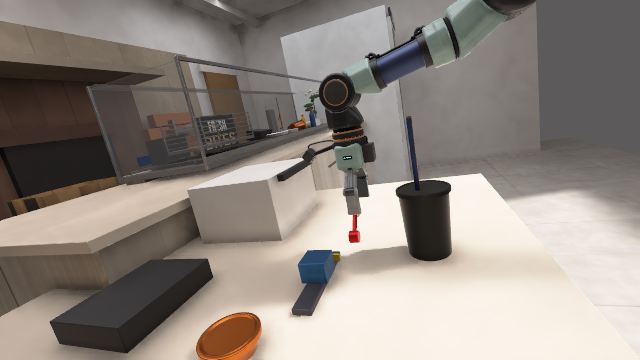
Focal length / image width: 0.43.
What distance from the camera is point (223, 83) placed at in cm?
470.8

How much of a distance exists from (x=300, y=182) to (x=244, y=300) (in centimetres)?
47.4

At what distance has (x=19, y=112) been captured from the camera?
2164 mm

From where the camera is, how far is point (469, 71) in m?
4.458

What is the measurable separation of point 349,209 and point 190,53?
4.573 m

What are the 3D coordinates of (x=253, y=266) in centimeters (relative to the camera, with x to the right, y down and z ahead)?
(-15.9, 20.7, 68.7)

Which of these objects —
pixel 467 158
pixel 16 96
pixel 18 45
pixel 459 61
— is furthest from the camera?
pixel 467 158

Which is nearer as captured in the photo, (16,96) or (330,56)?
(16,96)

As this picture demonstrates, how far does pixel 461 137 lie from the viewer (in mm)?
4734

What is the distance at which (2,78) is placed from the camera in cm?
209.6

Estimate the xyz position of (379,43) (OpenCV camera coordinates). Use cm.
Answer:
(78.6, -180.4, 379.9)

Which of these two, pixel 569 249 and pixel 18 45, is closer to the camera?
pixel 569 249

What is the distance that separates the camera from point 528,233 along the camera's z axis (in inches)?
23.35

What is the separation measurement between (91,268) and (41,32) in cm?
293.7

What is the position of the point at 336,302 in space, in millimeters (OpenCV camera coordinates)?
(28, 211, 496)

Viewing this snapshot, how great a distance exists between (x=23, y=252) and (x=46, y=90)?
7.824ft

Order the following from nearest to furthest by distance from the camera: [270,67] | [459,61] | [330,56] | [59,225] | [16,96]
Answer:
[59,225], [16,96], [330,56], [459,61], [270,67]

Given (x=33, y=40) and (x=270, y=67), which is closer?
(x=33, y=40)

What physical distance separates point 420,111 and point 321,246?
181.99 inches

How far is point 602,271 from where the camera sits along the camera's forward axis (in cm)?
165.5

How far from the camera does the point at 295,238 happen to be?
803mm

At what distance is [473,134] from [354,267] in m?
4.827

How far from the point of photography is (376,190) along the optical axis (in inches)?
43.53
